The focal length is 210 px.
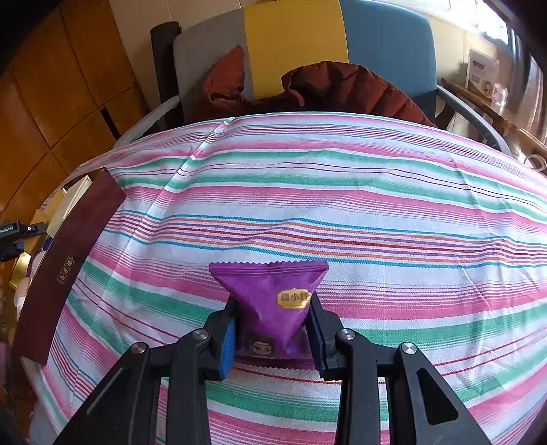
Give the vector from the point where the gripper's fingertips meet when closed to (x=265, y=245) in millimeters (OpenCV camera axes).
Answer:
(-6, -32, 21)

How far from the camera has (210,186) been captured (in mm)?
202

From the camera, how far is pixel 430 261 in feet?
0.41

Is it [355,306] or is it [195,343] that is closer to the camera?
[195,343]

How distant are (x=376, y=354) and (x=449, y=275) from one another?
10.1 cm

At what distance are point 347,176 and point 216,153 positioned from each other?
0.532 ft

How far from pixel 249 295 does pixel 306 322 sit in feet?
0.10

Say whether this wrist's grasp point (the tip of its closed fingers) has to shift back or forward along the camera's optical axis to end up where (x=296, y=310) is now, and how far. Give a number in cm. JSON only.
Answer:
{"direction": "back", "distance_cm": 3.7}

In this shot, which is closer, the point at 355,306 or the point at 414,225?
the point at 355,306

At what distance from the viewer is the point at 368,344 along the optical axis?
0.227ft

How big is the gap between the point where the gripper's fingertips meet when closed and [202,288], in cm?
4.9

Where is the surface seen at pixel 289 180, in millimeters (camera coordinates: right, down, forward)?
(16, -55, 190)

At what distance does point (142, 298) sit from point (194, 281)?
1.92 inches

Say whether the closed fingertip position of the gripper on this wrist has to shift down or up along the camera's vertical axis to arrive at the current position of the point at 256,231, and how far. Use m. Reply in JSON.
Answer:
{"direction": "up", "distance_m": 0.042}

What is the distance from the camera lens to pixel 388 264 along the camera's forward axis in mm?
129

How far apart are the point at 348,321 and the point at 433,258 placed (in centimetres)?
8.5

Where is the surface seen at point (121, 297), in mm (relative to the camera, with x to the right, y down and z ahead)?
(-131, 51, 143)

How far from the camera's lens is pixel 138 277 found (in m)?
0.15

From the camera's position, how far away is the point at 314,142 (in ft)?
0.74

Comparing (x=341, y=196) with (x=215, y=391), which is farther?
(x=341, y=196)

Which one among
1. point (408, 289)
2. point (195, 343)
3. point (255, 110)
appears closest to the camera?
point (195, 343)

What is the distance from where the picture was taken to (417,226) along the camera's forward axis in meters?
0.14

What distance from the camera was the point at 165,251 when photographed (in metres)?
0.16

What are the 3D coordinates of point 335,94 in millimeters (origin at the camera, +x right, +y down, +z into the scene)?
(142, -321, 371)

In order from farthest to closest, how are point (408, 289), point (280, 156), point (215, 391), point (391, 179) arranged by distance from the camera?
point (280, 156), point (391, 179), point (408, 289), point (215, 391)

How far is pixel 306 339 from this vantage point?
9.8 cm

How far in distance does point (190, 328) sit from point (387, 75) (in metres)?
0.90
